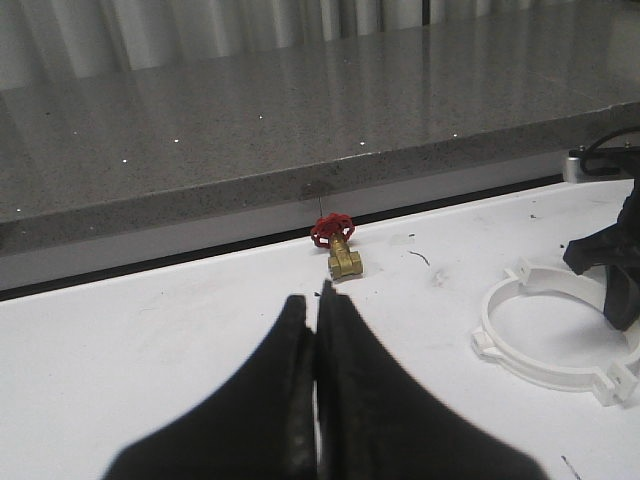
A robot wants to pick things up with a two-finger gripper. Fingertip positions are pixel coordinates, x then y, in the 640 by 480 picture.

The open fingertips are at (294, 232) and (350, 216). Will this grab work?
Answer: No

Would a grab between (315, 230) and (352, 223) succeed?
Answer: No

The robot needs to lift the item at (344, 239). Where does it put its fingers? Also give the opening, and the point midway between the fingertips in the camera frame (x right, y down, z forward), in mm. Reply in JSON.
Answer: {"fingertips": [[310, 260], [366, 250]], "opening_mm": 63, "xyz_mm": [19, 42, 543]}

